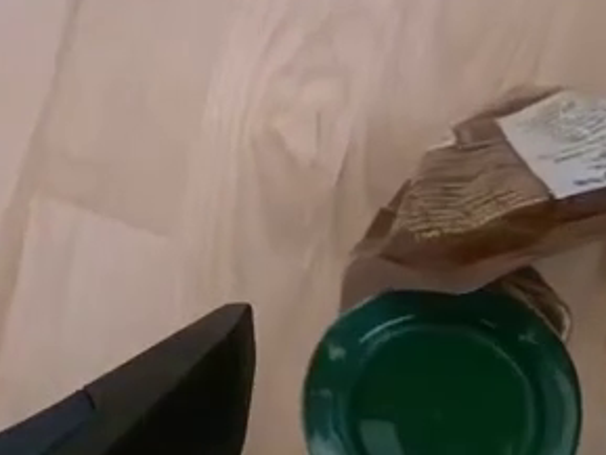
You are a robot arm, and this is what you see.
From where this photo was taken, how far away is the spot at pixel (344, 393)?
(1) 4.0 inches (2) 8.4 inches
(1)

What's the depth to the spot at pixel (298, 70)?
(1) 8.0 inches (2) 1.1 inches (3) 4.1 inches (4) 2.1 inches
(1)

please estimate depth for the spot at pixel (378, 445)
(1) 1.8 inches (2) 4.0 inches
(2)

